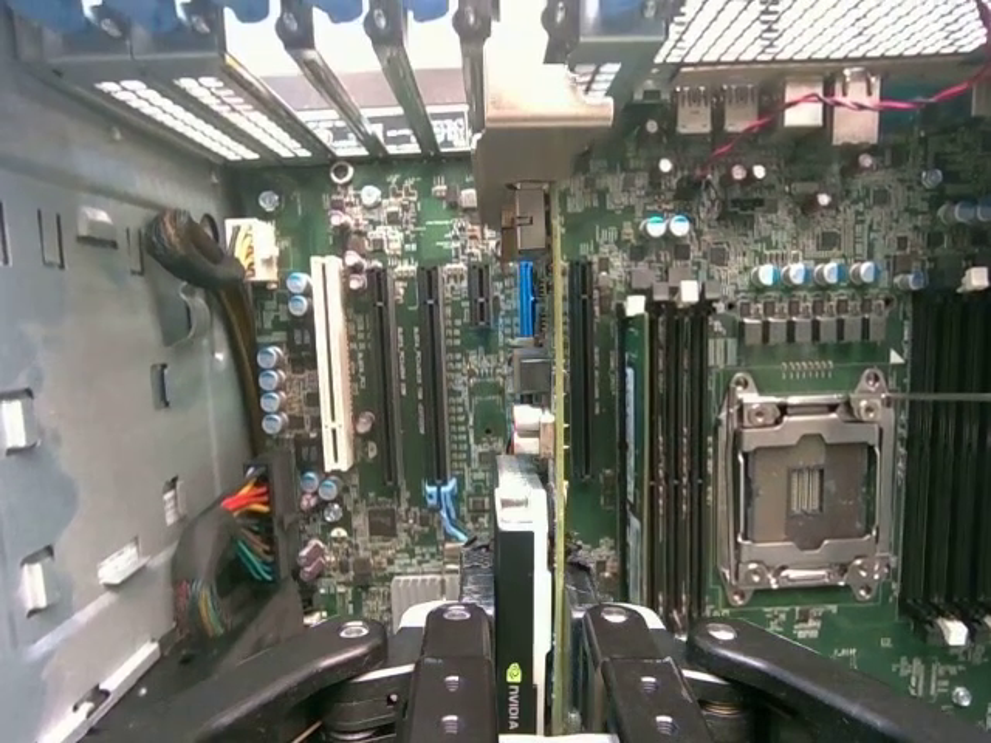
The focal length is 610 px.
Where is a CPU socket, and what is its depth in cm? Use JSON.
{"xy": [807, 460], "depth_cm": 25.7}
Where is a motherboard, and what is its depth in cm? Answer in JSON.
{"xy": [762, 293], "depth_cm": 25.2}
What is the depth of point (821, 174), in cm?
24.6
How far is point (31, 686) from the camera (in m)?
0.139
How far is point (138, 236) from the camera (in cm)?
18.7
